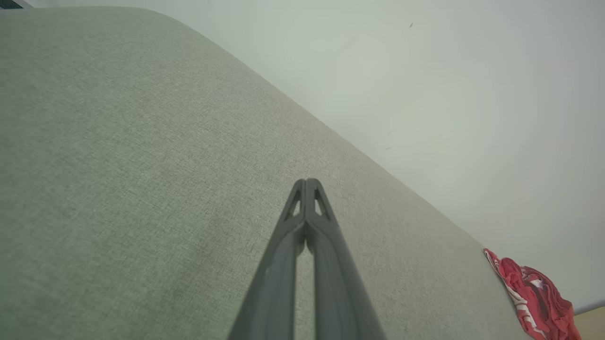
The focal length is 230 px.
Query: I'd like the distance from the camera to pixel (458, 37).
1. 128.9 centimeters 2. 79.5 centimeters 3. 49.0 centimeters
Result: 3.
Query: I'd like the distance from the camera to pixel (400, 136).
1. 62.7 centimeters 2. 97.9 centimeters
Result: 1.
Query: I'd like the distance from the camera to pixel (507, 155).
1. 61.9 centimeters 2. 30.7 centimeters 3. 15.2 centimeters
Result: 1.
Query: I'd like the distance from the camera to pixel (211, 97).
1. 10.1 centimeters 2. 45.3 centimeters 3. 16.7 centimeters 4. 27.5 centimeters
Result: 4.
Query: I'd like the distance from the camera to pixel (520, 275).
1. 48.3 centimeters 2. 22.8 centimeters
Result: 1.
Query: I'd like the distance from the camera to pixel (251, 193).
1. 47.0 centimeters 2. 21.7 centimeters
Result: 2.
